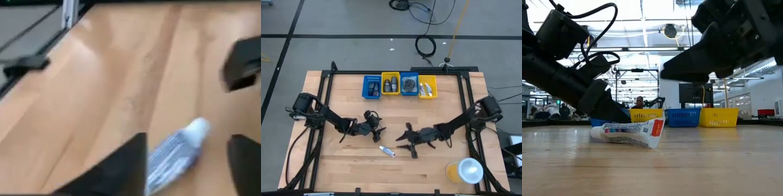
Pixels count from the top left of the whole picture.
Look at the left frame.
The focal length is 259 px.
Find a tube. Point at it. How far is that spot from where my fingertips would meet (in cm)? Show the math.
Where the fingertips would meet: at (186, 142), depth ~ 10.9 cm
Tube: at (173, 152), depth ~ 19.7 cm
Ahead = object depth - fingertip depth = 19.7 - 10.9 = 8.8 cm
Right of the fingertips ~ -0.1 cm
Down from the fingertips ~ 2.3 cm
Total distance = sqrt(ahead**2 + right**2 + down**2) = sqrt(8.8**2 + (-0.1)**2 + 2.3**2) = 9.1 cm
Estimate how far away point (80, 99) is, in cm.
29.6
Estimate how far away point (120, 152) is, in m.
0.084
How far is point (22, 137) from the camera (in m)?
0.254
